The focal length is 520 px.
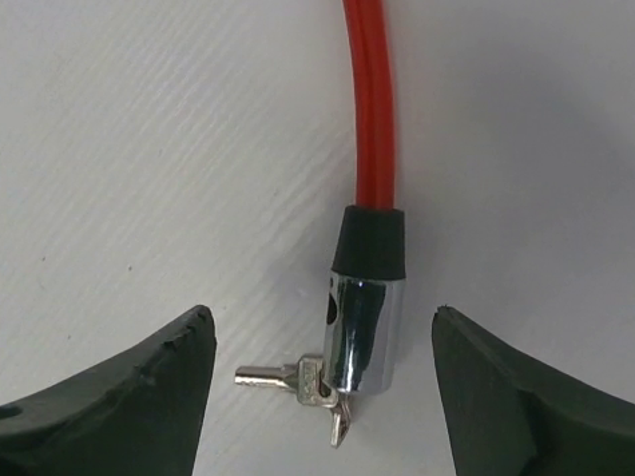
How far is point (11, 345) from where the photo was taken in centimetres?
22.1

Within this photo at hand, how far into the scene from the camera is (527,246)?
173mm

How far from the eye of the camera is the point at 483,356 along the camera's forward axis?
101mm

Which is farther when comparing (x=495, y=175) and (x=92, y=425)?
(x=495, y=175)

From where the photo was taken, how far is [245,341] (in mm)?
199

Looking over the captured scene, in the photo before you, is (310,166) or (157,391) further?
(310,166)

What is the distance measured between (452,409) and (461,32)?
11.8 cm

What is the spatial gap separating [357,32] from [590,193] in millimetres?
92

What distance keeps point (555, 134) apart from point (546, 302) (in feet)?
0.18

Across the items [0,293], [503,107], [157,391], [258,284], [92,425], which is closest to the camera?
[92,425]

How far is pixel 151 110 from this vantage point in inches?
7.67

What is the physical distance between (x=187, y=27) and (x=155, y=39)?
0.01 metres

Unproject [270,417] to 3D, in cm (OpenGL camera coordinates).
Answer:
(-1.8, -7.0, -20.0)

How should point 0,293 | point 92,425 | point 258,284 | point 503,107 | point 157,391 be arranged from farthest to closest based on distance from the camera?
1. point 0,293
2. point 258,284
3. point 503,107
4. point 157,391
5. point 92,425

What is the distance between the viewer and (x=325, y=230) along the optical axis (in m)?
0.19

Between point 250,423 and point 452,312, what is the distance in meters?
0.10

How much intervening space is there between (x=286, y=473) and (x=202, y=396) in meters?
0.09

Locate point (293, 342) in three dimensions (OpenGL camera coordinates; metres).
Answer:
(-0.009, -0.039, -0.195)

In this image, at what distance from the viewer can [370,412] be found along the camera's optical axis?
0.19 meters

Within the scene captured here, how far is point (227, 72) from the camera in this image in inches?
7.36

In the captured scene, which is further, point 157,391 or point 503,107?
point 503,107

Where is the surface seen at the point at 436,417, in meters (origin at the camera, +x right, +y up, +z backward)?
(0.043, -0.066, -0.187)

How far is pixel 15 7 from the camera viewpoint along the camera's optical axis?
0.660ft
